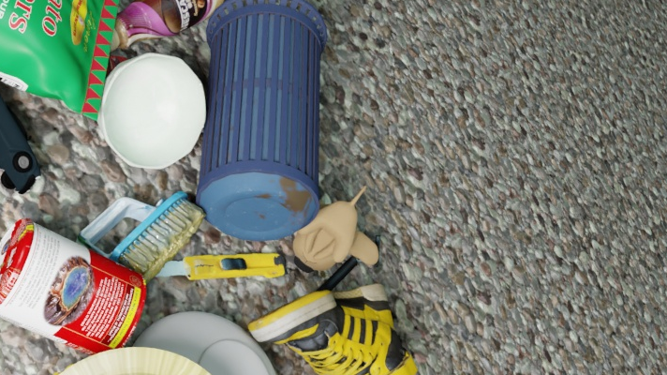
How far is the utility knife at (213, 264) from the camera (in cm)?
91.9
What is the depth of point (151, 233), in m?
0.819
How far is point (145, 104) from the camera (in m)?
0.855
